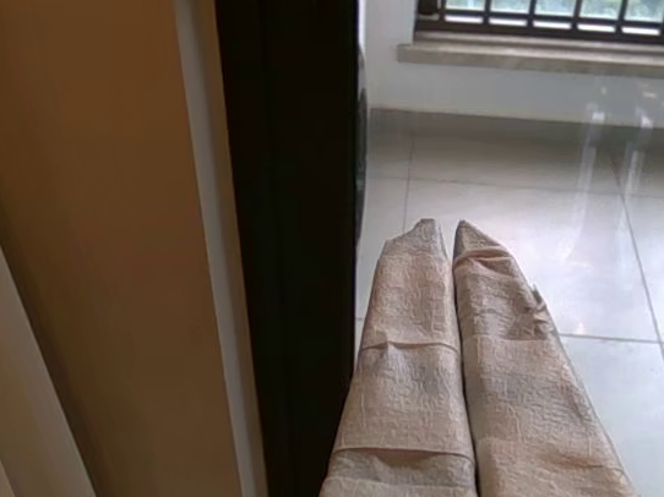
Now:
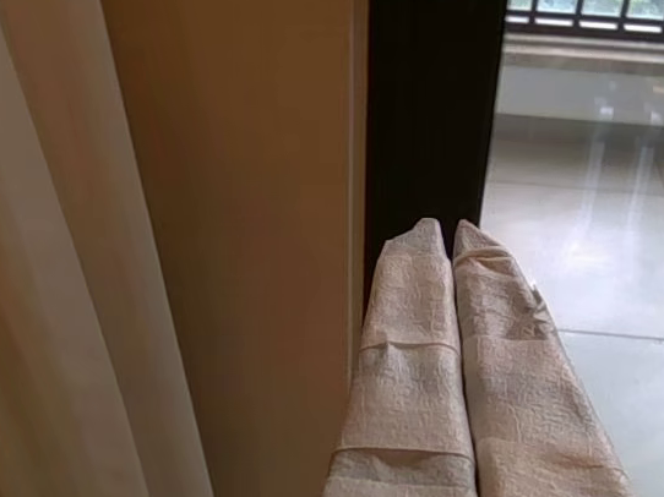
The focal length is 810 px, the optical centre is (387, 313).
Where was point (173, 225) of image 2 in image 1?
[26, 225]
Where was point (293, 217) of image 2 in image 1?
[144, 215]
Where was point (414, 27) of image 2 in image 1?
[259, 23]
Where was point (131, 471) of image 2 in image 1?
out of view
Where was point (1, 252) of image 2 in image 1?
out of view
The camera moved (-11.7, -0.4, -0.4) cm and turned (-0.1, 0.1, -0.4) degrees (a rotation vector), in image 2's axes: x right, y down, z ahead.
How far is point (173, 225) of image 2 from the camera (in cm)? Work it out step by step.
Match in image 1: (26, 225)
Lens distortion: small
Corrected for the turn = (26, 225) rotated by (0.1, -0.1, 0.4) degrees = (25, 221)
Disparity in x = 25 - 173 = -148 px
Pixels from centre = 25 - 387 = -362 px
Depth = (focal length * move right - pixels from centre * move ahead) / disparity = (810 * (-11.7) - (-362) * (-0.4)) / (-148) = (-9477 - 144.8) / (-148) = -9621.8 / (-148) = 65.0 cm
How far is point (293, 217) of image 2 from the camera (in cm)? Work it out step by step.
Match in image 1: (144, 215)
Lens distortion: small
Corrected for the turn = (144, 215) rotated by (0.1, -0.1, 0.4) degrees = (143, 212)
Disparity in x = 143 - 293 = -150 px
Pixels from centre = 143 - 387 = -244 px
Depth = (focal length * move right - pixels from centre * move ahead) / disparity = (810 * (-11.7) - (-244) * (-0.4)) / (-150) = (-9477 - 97.6) / (-150) = -9574.6 / (-150) = 63.8 cm
